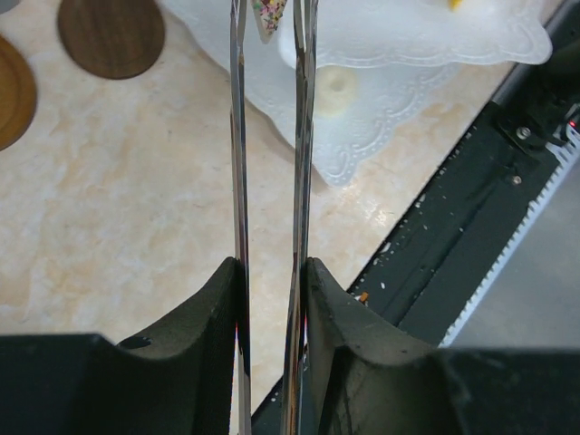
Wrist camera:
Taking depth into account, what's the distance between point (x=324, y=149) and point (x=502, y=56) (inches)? I'd say 6.4 inches.
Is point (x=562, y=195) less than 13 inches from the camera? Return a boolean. false
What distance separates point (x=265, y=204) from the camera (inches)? Its depth is about 14.9 inches.
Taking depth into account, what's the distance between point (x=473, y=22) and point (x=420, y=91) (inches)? roughly 5.3 inches
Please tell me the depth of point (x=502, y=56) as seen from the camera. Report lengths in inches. 10.6 inches from the camera.
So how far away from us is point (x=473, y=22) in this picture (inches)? 10.7 inches from the camera.
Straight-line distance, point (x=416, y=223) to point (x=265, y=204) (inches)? 6.5 inches or so.
